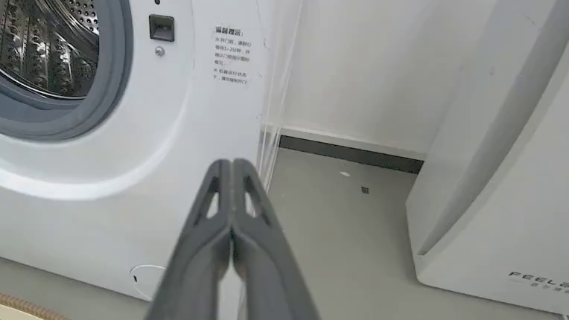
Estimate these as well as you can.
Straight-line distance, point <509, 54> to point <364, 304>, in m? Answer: approx. 0.455 metres
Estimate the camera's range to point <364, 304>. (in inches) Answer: approx. 27.1 inches
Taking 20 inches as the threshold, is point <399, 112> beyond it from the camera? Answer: yep
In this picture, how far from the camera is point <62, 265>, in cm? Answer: approx. 56.4 centimetres
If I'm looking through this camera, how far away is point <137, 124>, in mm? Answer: approx. 381 millimetres
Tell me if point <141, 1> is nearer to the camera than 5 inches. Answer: nope
